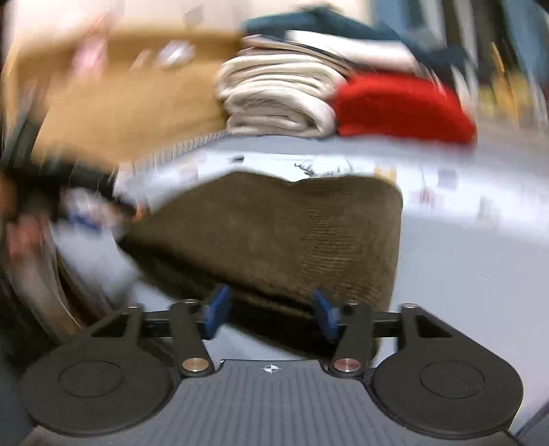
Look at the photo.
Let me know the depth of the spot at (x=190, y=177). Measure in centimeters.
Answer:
71 centimeters.
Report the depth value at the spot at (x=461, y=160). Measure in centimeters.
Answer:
70 centimeters.
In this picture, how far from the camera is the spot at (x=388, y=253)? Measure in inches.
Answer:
10 inches.
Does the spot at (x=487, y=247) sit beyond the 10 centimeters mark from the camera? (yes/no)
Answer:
Yes.
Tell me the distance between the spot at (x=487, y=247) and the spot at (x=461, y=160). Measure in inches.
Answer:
23 inches.
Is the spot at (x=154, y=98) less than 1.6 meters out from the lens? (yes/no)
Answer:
Yes.
